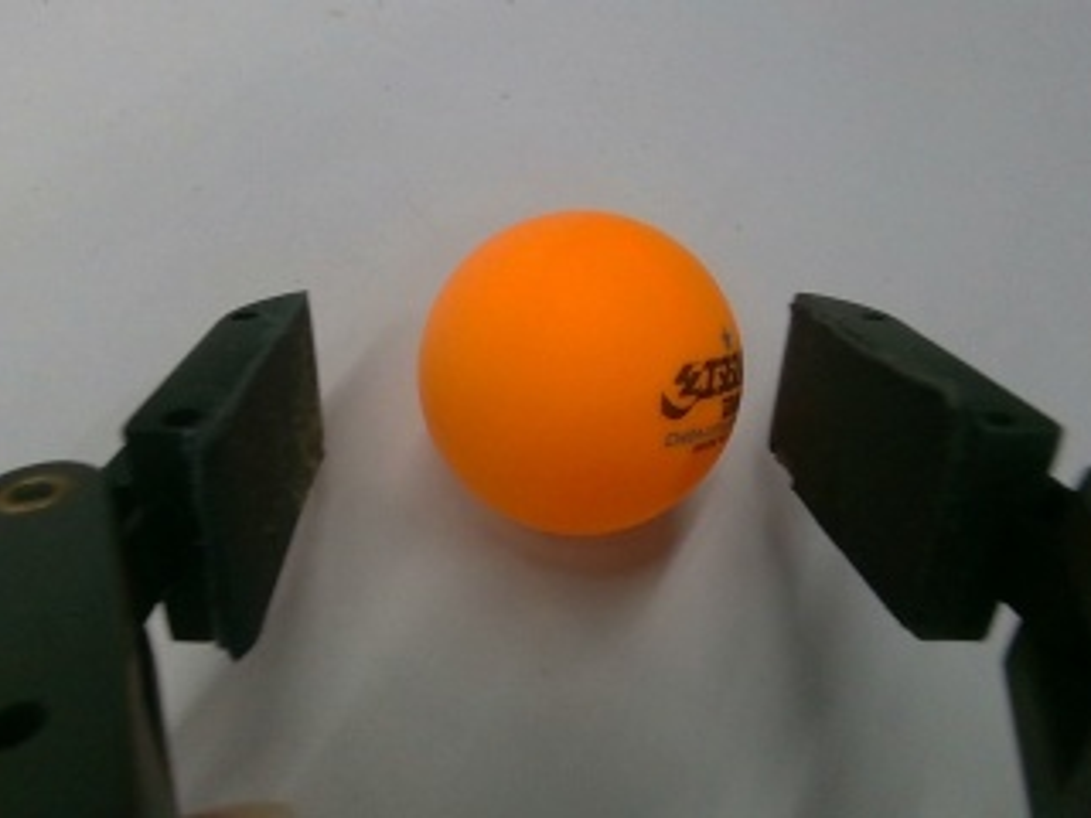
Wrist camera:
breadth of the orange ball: 4 cm.
